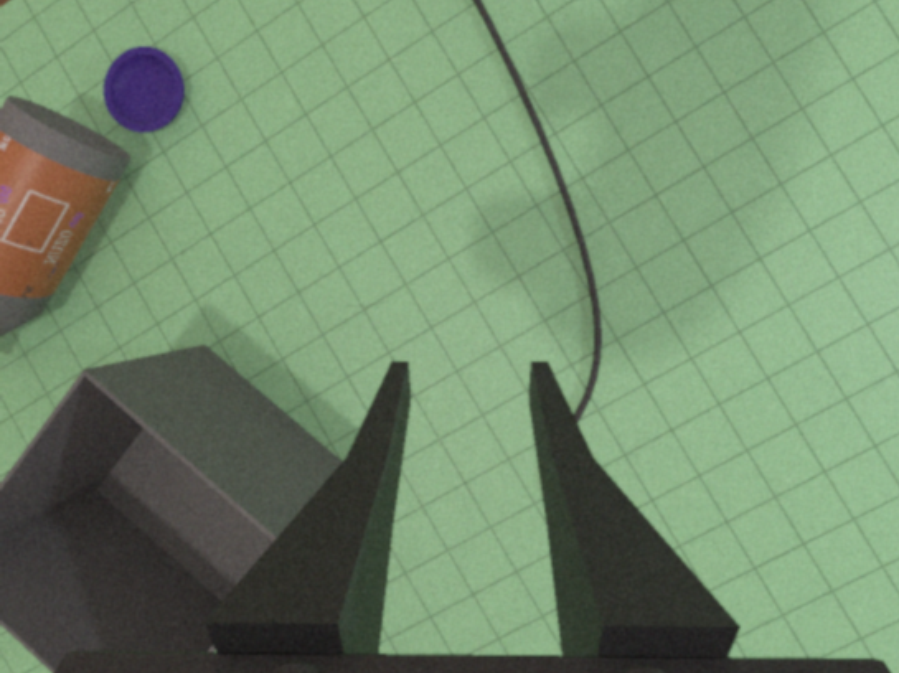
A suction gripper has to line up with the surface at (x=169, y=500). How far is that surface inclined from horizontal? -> 0°
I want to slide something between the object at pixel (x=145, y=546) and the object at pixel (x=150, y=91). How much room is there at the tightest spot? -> 134 mm
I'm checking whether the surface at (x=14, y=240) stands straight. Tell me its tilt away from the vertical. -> 44°
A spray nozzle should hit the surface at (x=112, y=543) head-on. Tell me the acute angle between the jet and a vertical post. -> 90°
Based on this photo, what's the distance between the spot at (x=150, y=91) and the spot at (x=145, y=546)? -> 283 mm
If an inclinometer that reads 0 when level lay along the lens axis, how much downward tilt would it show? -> 80°
